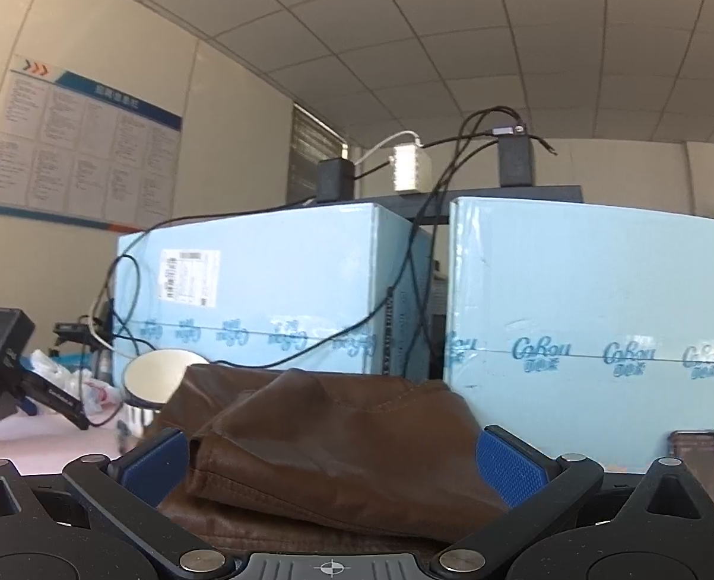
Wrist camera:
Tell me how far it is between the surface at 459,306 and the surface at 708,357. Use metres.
Best guess: 0.22 metres.
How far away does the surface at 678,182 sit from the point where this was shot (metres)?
I'd estimate 3.23 metres.
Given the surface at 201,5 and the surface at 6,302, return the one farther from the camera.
The surface at 201,5 is deeper.
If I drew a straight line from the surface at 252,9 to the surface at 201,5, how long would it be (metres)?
Looks like 0.32 metres.
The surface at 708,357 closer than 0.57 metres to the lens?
yes
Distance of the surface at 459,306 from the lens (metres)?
Roughly 0.33 metres from the viewpoint.
